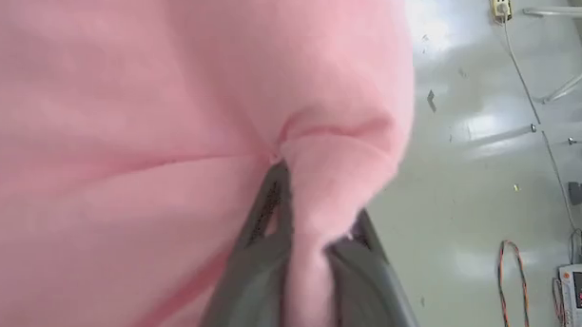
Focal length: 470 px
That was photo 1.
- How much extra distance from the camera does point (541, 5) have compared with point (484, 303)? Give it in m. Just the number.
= 0.87
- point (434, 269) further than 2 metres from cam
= No.
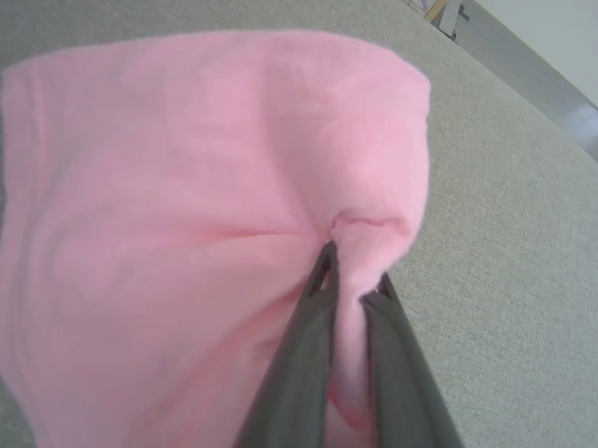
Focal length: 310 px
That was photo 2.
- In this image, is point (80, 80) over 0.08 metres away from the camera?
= Yes.
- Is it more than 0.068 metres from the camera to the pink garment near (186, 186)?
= Yes.
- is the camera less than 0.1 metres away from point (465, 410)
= No.
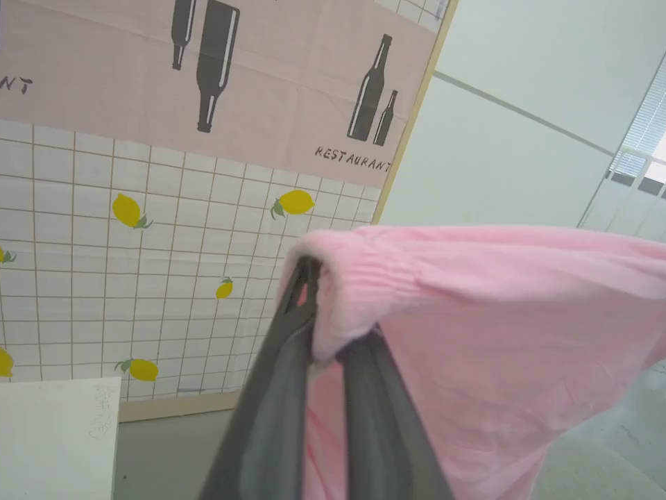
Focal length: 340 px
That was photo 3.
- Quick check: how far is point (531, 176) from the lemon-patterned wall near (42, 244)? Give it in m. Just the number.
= 1.32
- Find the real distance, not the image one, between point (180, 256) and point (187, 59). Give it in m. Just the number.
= 0.32
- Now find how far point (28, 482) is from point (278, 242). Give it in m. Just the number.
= 0.53
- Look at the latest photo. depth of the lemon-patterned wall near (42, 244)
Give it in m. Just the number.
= 0.48
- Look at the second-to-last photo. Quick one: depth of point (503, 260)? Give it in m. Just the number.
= 0.21
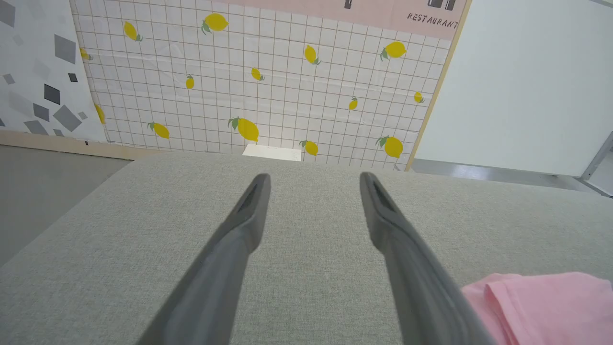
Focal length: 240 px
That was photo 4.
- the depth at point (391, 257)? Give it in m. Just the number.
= 0.08
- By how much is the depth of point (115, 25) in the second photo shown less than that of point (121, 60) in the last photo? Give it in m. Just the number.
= 0.61
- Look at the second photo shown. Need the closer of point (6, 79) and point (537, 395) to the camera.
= point (6, 79)
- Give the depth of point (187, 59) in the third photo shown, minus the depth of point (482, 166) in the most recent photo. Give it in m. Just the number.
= -0.74
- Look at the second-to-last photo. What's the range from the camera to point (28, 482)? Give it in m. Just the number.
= 0.45
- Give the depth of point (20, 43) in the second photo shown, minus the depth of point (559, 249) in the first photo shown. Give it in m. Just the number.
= -1.79
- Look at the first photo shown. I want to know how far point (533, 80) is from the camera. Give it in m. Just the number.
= 2.02
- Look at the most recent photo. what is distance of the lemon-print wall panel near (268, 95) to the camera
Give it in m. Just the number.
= 0.85
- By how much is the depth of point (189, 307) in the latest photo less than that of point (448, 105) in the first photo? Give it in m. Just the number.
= 1.36
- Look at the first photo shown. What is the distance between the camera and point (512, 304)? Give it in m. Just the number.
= 1.55
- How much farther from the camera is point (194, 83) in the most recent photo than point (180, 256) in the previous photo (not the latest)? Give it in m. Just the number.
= 0.24
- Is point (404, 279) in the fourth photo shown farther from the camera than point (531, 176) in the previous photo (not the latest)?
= No.
